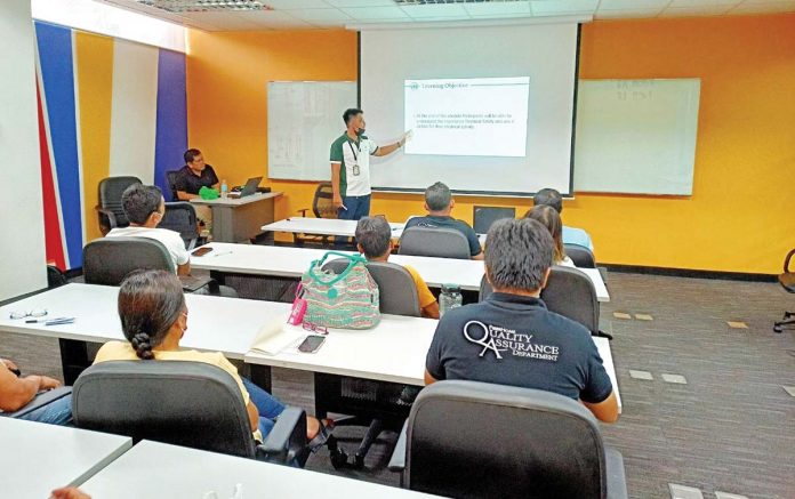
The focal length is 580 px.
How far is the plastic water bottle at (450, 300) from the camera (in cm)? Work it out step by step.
Edges: (445, 284), (445, 314)
Physical size ≈ 14.7 cm
Size in the image = 314 - 284 = 30 px
Distance = focal length * physical size / size in the image = 580 * 14.7 / 30 = 284.2 cm
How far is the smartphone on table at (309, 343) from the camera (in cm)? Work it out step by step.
Edges: (297, 349), (325, 336)
Physical size ≈ 11.8 cm
Size in the image = sqrt((325 - 297)^2 + (349 - 336)^2) = 31 px
Distance = focal length * physical size / size in the image = 580 * 11.8 / 31 = 220.8 cm
